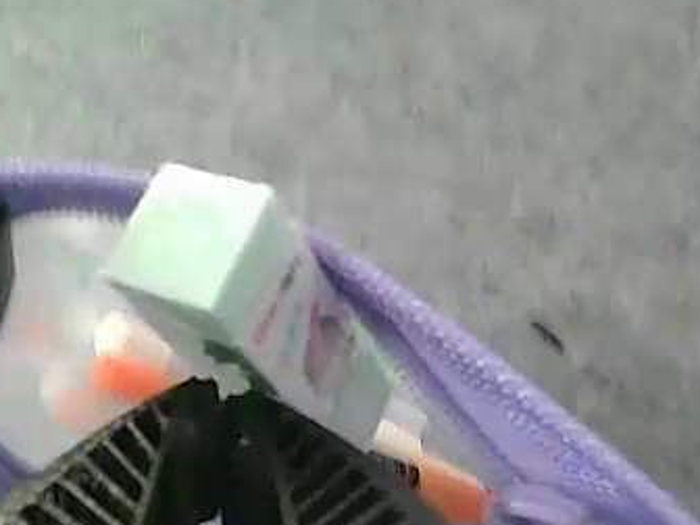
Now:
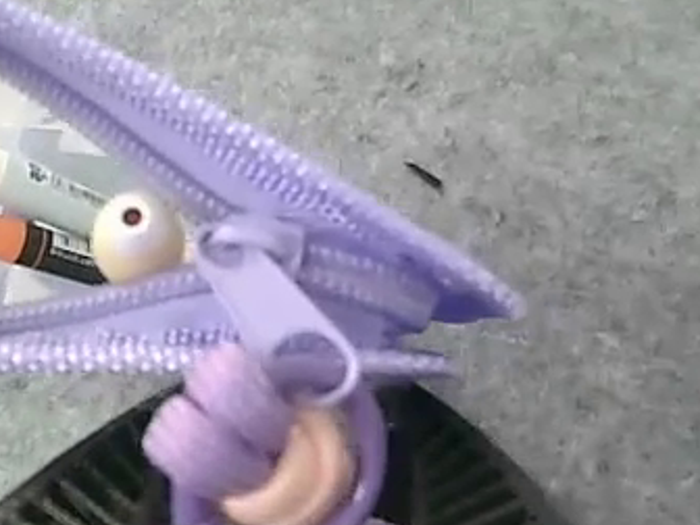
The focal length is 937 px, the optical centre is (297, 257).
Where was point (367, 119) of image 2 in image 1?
[495, 270]
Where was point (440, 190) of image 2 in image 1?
[560, 352]
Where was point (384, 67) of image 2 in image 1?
[515, 218]
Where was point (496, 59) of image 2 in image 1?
[627, 227]
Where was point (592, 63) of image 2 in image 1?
out of view
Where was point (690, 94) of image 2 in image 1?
out of view
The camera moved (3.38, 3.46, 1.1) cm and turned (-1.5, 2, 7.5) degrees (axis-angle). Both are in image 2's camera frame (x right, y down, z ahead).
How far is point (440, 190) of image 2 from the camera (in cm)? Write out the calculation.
Match in image 1: (560, 352)
Lens distortion: small
Corrected for the turn = (560, 352) rotated by (1.5, -2, -7.5) degrees = (533, 294)
Disparity in y = 294 - 190 = 104 px
Pixels from centre = 294 - 257 = 37 px
Depth = (focal length · move down - pixels from centre · move ahead) / disparity = (937 · 3.46 - 37 · 1.1) / 104 = (3242.02 - 40.7) / 104 = 3201.32 / 104 = 30.8 cm
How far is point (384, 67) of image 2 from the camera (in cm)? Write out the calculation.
Match in image 1: (515, 218)
Lens distortion: small
Corrected for the turn = (515, 218) rotated by (1.5, -2, -7.5) degrees = (473, 168)
Disparity in y = 168 - 67 = 101 px
Pixels from centre = 168 - 257 = -89 px
Depth = (focal length · move down - pixels from centre · move ahead) / disparity = (937 · 3.46 - (-89) · 1.1) / 101 = (3242.02 - (-97.9)) / 101 = 3339.92 / 101 = 33.1 cm
